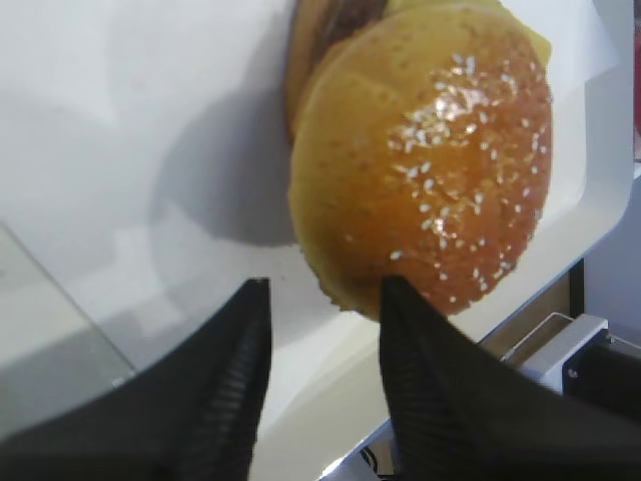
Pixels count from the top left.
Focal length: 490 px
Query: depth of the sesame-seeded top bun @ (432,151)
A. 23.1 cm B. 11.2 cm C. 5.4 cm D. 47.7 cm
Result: B
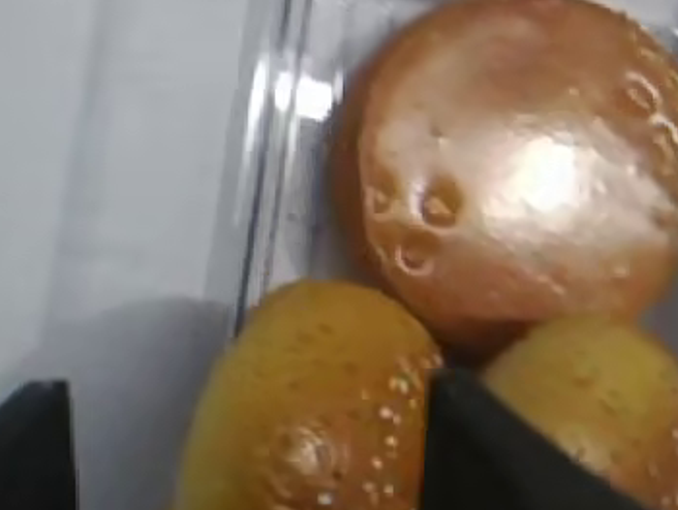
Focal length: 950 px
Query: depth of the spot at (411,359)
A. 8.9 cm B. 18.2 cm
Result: B
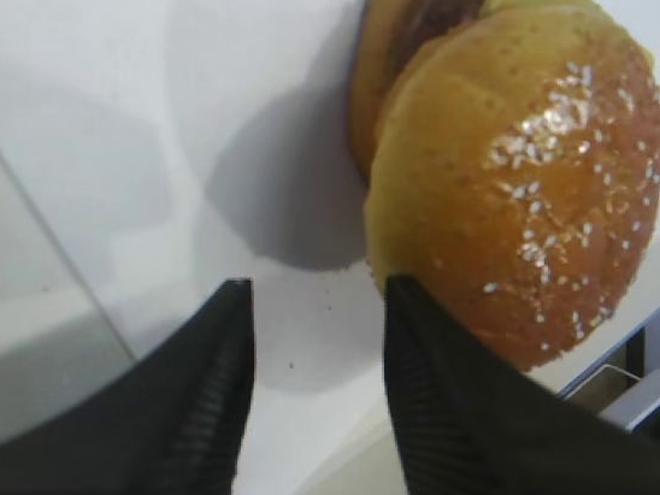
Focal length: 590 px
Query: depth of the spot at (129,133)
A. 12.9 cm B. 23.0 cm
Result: A
